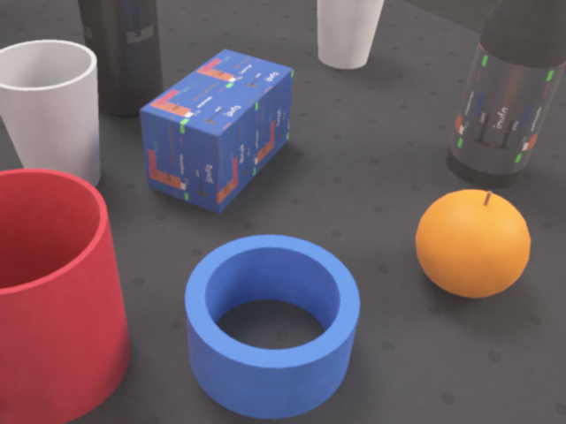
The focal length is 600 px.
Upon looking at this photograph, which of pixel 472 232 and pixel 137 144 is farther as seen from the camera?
pixel 137 144

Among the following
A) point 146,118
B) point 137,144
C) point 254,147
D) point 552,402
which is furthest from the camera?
point 137,144

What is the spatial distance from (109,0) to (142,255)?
211 millimetres

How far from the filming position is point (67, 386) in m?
0.30

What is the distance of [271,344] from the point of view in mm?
368

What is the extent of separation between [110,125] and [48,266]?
0.701ft

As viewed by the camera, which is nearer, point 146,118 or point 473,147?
point 146,118

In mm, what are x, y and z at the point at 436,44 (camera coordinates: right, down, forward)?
(183, -200, 713)

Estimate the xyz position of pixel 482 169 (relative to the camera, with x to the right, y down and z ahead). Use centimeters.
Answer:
(16.4, -3.5, 49.2)

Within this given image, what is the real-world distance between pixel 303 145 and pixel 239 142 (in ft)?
0.34

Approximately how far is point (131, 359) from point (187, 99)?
194mm

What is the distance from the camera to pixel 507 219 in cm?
37.1

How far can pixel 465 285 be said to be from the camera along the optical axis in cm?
37.5

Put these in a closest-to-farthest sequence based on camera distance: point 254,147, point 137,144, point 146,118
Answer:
point 146,118 < point 254,147 < point 137,144

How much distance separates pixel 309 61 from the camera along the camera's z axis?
66.1 centimetres

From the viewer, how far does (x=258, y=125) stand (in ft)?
1.53

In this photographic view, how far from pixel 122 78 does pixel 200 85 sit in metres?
0.10

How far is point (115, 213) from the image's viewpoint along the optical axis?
0.45 metres

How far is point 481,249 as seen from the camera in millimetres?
363

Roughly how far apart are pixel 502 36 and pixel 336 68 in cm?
24.6

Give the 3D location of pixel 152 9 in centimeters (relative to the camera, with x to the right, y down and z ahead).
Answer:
(-11.0, -17.1, 50.4)

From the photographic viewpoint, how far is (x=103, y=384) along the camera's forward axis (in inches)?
12.78
